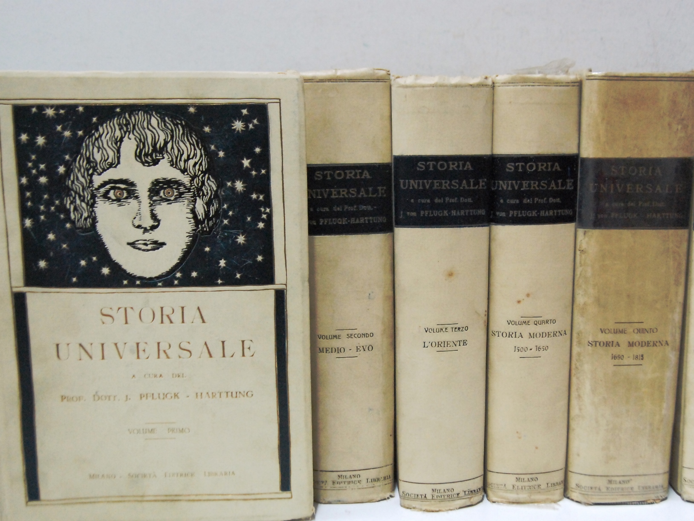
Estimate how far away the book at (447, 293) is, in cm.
73.3
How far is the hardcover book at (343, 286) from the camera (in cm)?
74.5
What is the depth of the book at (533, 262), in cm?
74.5
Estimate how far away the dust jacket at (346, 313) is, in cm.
74.5
